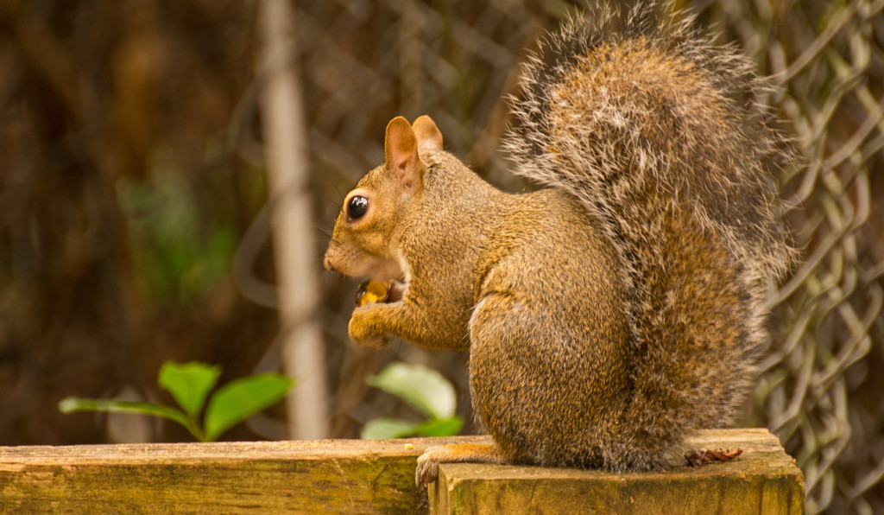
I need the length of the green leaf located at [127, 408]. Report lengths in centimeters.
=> about 6.5 centimetres
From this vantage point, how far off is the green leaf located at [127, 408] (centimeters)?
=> about 64.1 centimetres
